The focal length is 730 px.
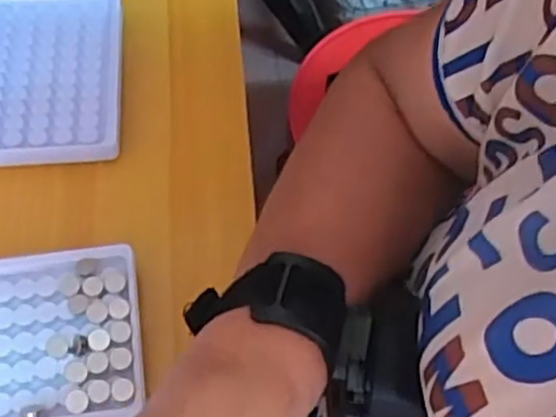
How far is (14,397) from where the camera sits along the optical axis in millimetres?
359

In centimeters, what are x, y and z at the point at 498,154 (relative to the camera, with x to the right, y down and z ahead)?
(8.5, -2.1, 28.8)

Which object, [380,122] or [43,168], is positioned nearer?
[380,122]

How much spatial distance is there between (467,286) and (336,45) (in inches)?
20.52

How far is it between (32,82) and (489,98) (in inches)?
11.98

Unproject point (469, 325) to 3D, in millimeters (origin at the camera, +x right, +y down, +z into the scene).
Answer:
(59, 37, 230)

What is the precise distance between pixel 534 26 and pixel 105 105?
0.927ft

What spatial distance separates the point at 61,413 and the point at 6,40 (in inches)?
10.17

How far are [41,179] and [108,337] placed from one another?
0.424ft

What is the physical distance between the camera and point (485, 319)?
0.224 meters

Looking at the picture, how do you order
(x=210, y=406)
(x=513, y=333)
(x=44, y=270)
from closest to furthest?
1. (x=513, y=333)
2. (x=210, y=406)
3. (x=44, y=270)

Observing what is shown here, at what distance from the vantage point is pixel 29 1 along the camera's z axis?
1.621 feet

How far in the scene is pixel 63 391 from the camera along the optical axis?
0.361 m

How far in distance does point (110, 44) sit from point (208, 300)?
0.240m

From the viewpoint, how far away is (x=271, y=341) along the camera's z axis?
267 millimetres

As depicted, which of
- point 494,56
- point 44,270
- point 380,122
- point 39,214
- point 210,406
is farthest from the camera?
point 39,214

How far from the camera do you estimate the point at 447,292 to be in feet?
0.802

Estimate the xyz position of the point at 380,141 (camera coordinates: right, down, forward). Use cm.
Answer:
(4.8, -3.2, 34.9)

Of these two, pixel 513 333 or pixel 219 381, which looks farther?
pixel 219 381

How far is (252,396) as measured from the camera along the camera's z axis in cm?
25.1

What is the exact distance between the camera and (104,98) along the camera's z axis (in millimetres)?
461
